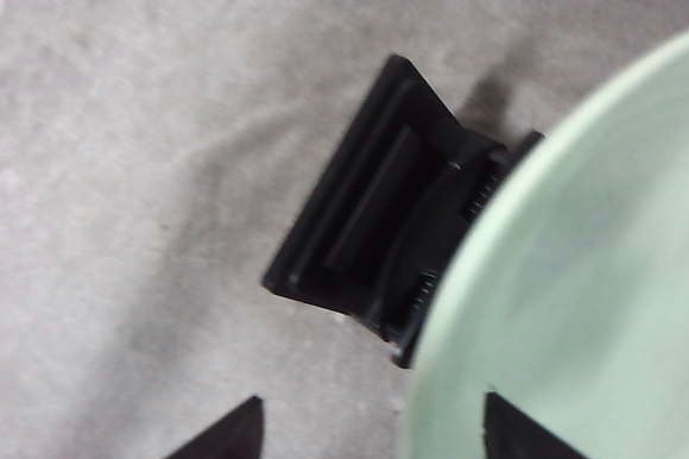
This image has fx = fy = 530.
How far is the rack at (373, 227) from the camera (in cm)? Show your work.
Physical span ≈ 11.2 cm
Opposite edges: (340, 313), (454, 115)
Span in the image = √((454 − 340)² + (313 − 115)²) = 228 px
Distance = focal length × physical span / span in the image = 530 × 11.2 / 228 = 26.0 cm
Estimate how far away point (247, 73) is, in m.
0.38
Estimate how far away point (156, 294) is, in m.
0.38
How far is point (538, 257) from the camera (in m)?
0.13
